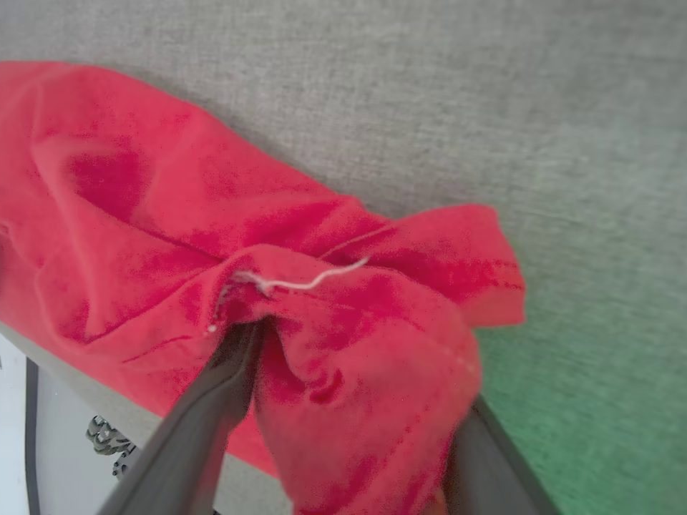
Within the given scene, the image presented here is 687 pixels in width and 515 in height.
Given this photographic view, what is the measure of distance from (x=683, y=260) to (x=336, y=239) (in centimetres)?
6.8

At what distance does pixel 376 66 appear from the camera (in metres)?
0.085

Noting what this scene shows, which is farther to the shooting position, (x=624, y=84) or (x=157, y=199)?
(x=157, y=199)

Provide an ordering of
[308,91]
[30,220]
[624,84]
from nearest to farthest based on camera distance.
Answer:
[624,84] → [308,91] → [30,220]

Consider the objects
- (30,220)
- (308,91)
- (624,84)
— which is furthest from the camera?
(30,220)

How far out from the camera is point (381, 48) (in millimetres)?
83

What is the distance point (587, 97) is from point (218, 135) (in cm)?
8.6

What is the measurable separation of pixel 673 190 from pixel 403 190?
0.165ft

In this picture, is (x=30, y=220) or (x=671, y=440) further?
(x=30, y=220)

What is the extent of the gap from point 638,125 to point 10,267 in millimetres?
255

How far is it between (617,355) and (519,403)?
0.023 meters

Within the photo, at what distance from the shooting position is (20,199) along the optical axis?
136 millimetres

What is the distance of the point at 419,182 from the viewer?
8.5 cm

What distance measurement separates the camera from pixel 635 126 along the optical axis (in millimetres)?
67

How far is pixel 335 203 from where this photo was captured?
0.088 metres

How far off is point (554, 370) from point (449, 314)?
0.030 m

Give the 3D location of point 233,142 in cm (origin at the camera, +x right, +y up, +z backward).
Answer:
(-3.0, 3.2, -9.7)

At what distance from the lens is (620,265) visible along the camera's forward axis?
0.072m

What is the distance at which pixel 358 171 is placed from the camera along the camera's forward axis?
0.090m

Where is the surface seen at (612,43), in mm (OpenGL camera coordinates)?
(50, 40, -67)

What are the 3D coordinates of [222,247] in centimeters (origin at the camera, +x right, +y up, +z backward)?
(-3.3, 0.3, -9.6)

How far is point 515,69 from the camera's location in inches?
2.89

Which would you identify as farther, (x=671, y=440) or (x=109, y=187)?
(x=109, y=187)
